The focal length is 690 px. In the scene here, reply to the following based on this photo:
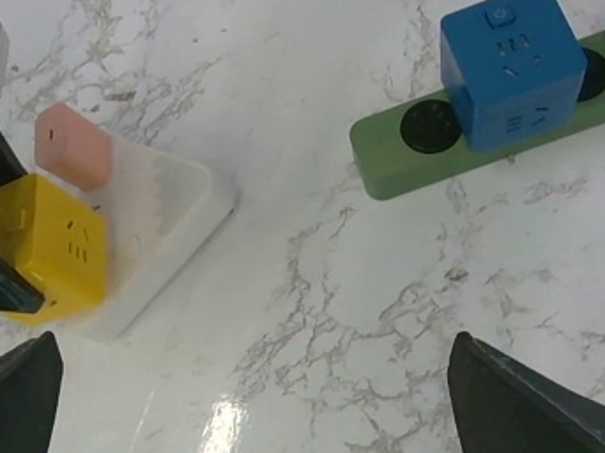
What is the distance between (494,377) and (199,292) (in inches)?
13.45

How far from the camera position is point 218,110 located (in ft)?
1.635

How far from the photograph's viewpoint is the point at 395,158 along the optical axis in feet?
1.395

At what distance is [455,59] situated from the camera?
1.220 feet

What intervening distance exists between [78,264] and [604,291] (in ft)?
0.968

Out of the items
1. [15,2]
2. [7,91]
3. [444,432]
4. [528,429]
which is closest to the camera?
[528,429]

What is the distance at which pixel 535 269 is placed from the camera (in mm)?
411

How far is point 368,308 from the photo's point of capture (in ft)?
1.382

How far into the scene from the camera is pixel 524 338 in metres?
0.397

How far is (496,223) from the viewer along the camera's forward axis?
426 millimetres

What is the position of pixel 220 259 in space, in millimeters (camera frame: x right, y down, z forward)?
(-54, 22, 453)

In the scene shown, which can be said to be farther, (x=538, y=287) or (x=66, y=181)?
(x=66, y=181)

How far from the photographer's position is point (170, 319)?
44.4 cm

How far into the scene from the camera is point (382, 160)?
42.7 centimetres

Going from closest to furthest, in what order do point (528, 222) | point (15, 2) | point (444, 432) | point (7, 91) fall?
point (444, 432), point (528, 222), point (7, 91), point (15, 2)

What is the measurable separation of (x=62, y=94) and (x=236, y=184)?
172 millimetres

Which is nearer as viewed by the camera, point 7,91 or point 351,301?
point 351,301

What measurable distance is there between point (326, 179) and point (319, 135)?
3.4 centimetres

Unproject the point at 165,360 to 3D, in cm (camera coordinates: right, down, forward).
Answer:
(-8.8, 8.5, 43.4)

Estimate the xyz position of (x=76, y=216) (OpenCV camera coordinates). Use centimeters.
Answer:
(-12.8, -0.5, 38.7)

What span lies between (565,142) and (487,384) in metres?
0.347

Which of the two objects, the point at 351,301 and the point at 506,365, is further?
the point at 351,301

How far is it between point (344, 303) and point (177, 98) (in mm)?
202
